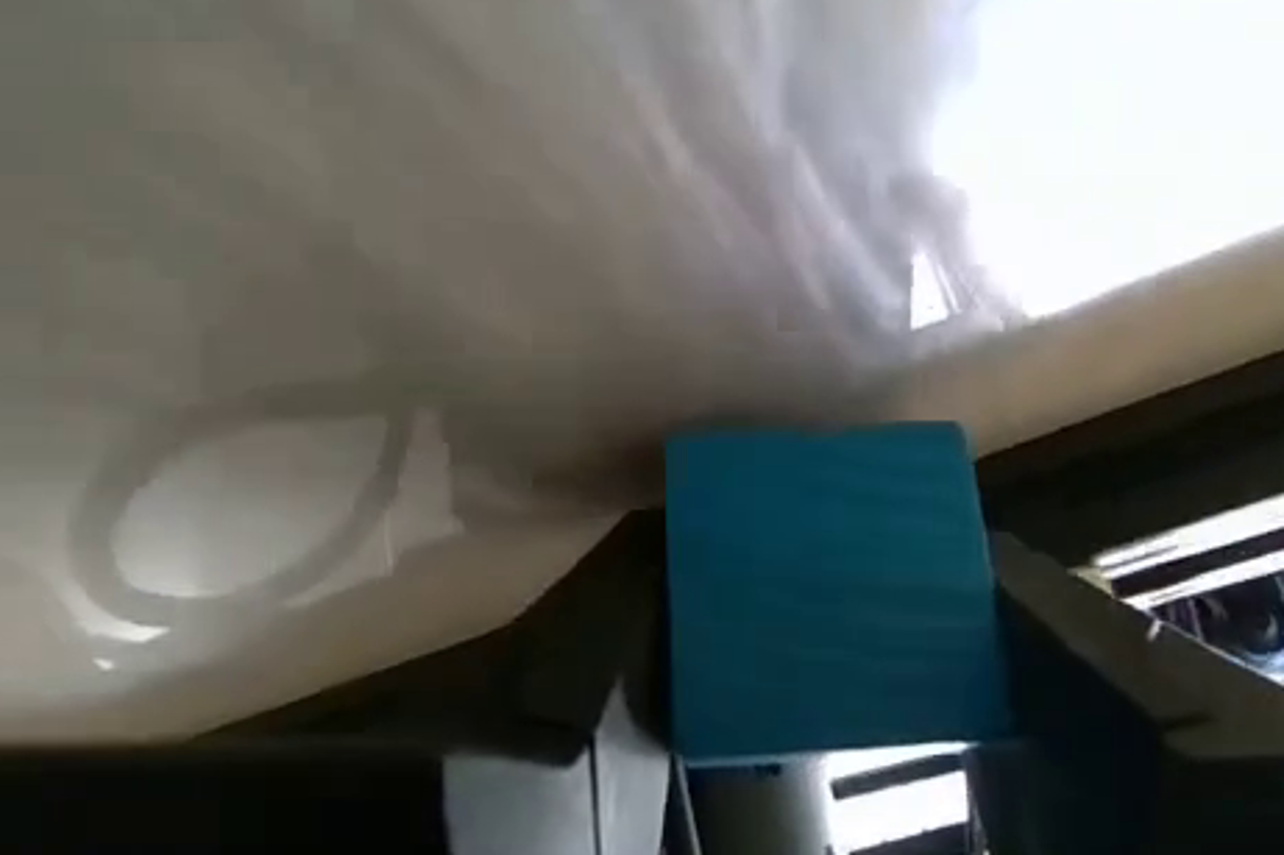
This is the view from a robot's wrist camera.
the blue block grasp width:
3.0 centimetres
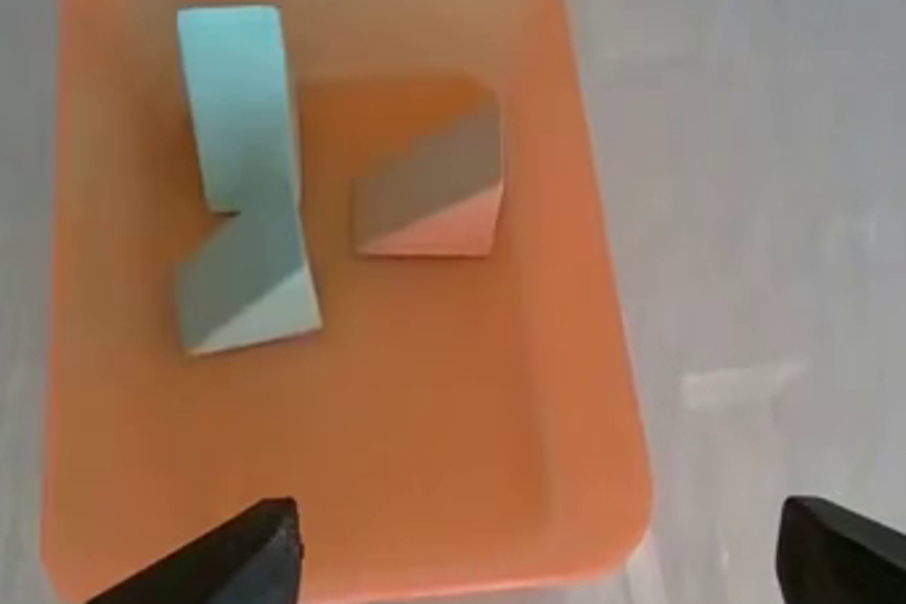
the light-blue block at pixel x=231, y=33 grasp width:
2.9 centimetres
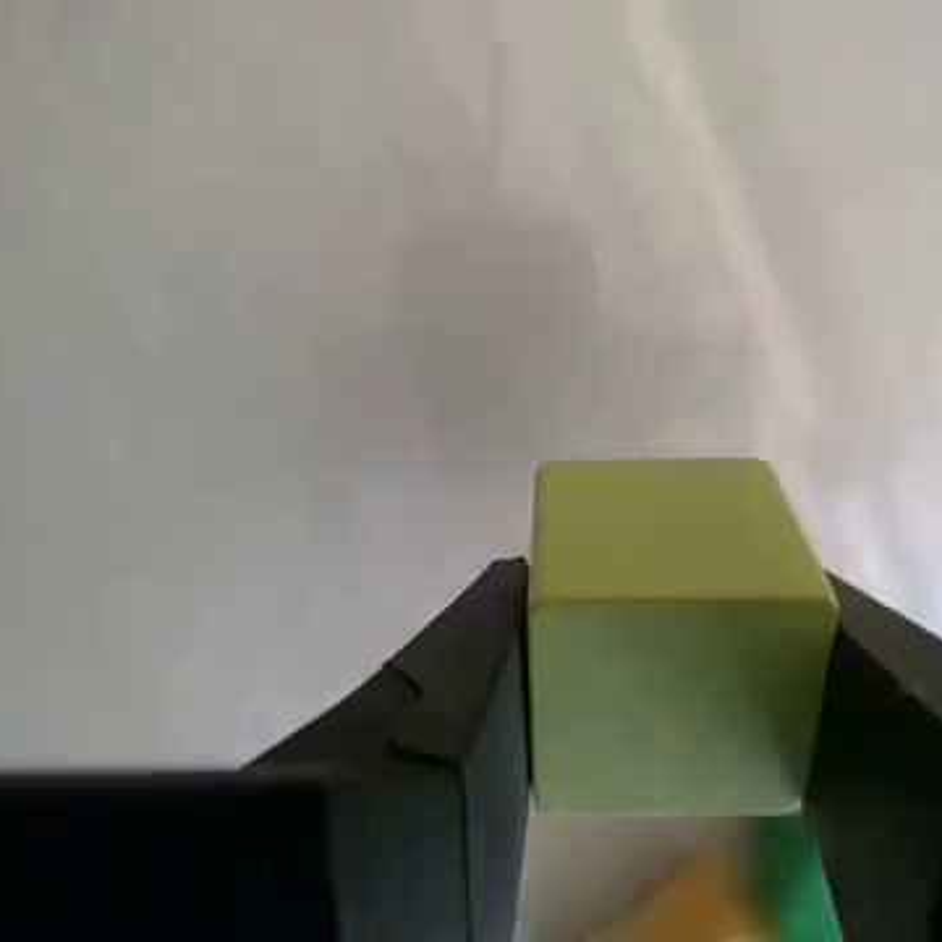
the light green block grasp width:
3.0 centimetres
